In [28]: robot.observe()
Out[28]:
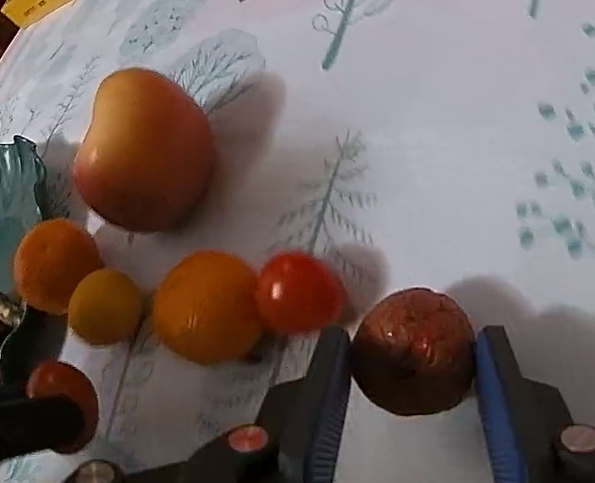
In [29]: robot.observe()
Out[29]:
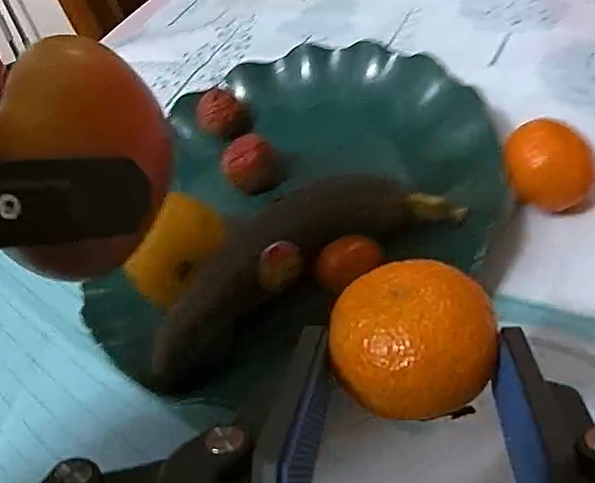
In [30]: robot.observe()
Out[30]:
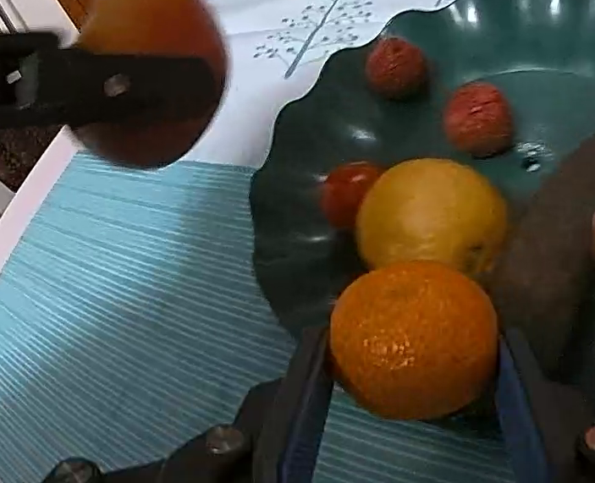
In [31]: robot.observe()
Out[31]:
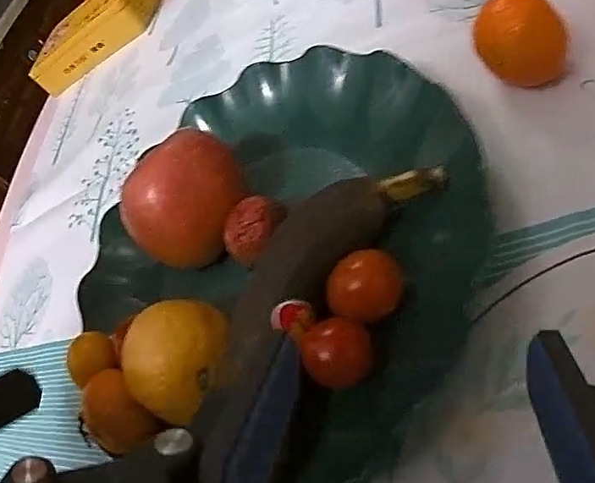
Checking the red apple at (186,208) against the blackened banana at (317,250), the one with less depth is the blackened banana.
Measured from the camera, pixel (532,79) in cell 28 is sixteen centimetres away.
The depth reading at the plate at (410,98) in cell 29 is twenty-nine centimetres.
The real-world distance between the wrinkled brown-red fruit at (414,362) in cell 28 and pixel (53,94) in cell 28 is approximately forty-one centimetres.
